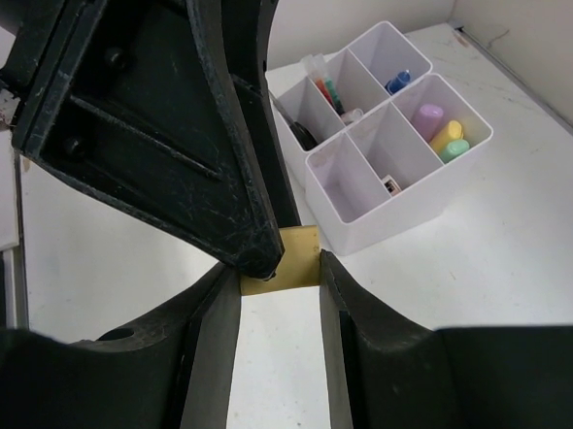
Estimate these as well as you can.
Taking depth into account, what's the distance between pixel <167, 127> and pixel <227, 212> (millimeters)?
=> about 32 millimeters
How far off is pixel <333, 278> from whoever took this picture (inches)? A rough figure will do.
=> about 4 inches
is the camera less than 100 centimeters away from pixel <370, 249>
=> yep
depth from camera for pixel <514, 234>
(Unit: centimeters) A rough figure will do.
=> about 43 centimeters
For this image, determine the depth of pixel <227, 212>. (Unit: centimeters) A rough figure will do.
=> about 12 centimeters
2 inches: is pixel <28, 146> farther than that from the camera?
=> yep
